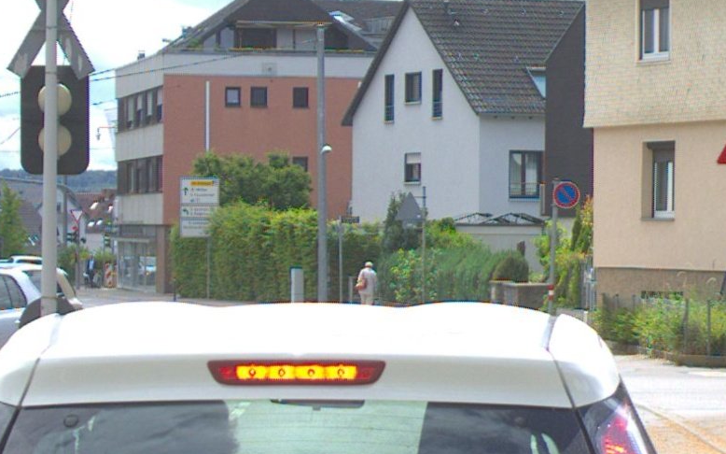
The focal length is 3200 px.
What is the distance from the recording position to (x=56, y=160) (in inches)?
1189

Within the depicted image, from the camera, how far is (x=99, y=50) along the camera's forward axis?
30008 millimetres

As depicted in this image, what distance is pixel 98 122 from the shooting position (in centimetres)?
3021

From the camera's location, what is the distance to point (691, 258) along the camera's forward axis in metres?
56.2

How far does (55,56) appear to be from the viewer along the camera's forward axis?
98.4 feet

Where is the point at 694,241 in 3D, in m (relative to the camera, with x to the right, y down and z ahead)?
(5.83, 0.25, 56.13)

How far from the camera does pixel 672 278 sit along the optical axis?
56865mm

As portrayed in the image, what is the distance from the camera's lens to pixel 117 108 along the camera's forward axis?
3021 centimetres

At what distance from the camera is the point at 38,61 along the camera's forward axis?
29.9 m

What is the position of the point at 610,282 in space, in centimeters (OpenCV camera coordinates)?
(484, 107, 6231)

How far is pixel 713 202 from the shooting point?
55.5 m
